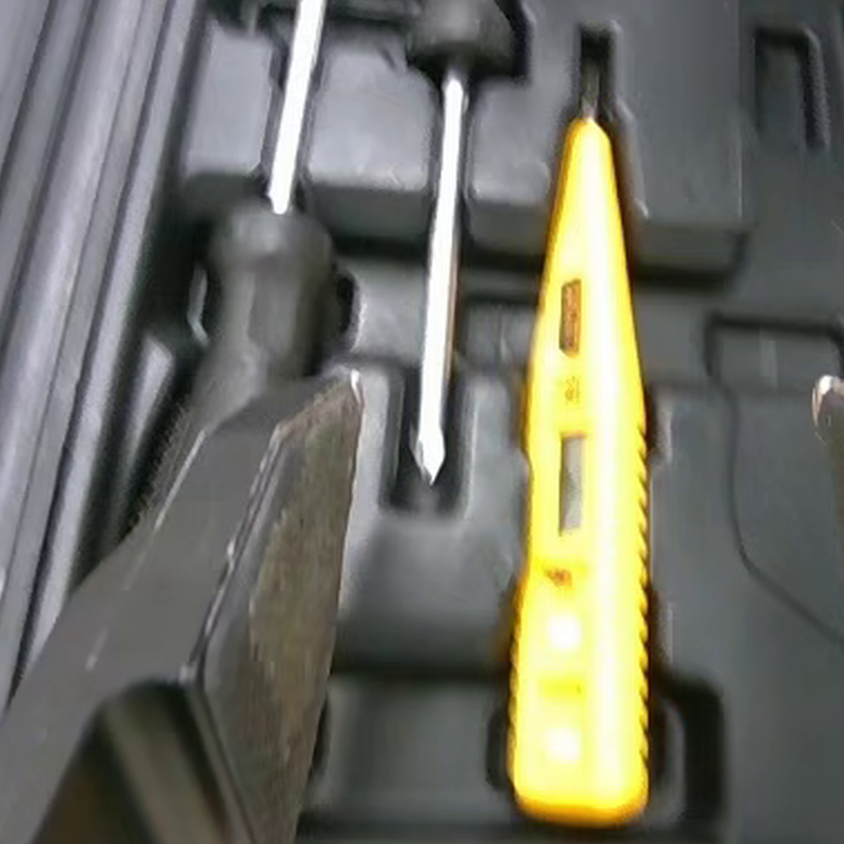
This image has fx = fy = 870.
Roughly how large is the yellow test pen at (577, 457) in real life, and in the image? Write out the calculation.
Physical size ≈ 11.5 cm
Edge pixels: (577, 119), (577, 825)
Apparent size = 825 − 119 = 706 px
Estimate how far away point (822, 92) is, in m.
0.178
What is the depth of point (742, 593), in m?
0.131
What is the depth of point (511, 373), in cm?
14.1
